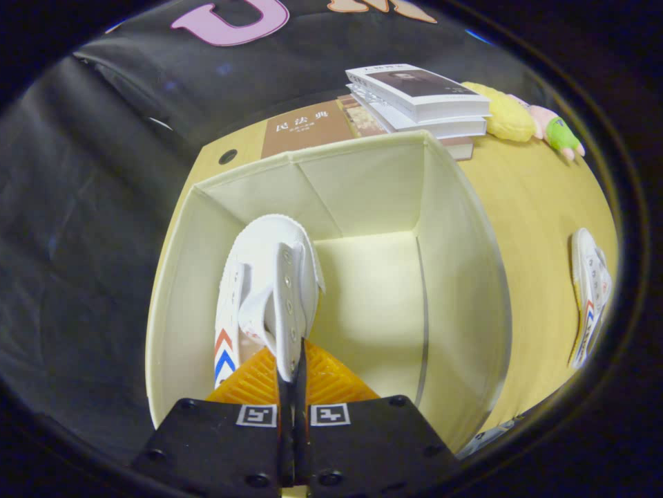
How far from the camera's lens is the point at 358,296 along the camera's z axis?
25.0 centimetres

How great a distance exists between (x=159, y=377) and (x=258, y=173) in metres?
0.202

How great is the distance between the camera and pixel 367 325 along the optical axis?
0.236 m

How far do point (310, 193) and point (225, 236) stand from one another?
0.099 meters

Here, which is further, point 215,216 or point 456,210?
point 215,216

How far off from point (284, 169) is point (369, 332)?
0.204m

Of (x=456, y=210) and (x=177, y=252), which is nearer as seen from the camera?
(x=456, y=210)

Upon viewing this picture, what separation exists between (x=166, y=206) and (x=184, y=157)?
0.216m

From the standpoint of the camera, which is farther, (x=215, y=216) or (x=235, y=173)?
(x=215, y=216)

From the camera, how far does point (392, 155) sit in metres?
0.139

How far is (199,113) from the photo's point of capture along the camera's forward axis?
1.693 feet

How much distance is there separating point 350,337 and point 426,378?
0.108 metres

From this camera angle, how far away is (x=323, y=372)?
0.326 feet

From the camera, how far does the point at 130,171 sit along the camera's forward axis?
459 millimetres

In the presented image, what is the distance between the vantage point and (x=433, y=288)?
0.204 m

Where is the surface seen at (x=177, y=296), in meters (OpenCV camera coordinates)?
(-0.122, 0.043, 0.147)

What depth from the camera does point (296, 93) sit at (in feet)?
1.751

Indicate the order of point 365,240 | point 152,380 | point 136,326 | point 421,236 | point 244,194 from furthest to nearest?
point 136,326 → point 365,240 → point 421,236 → point 244,194 → point 152,380

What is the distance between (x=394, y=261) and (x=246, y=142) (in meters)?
0.475

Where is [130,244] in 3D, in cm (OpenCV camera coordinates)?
(-60.6, -2.4, 49.3)

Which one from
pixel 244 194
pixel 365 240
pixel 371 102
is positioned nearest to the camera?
pixel 244 194

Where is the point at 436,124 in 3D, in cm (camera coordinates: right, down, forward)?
(15.6, -19.7, 24.7)

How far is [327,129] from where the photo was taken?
13.72 inches
